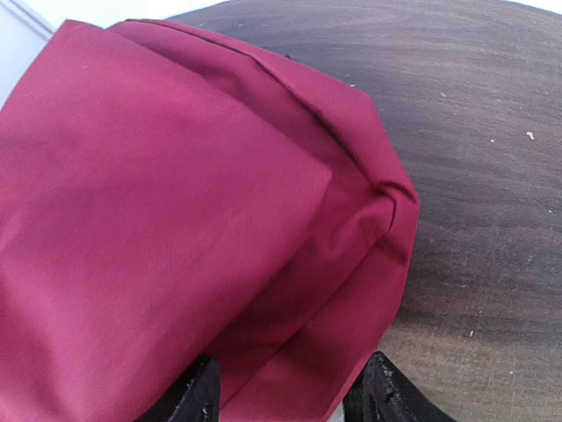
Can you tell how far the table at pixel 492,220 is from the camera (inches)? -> 5.9 inches
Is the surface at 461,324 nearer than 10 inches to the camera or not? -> Yep
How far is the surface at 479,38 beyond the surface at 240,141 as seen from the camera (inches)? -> 1.9 inches
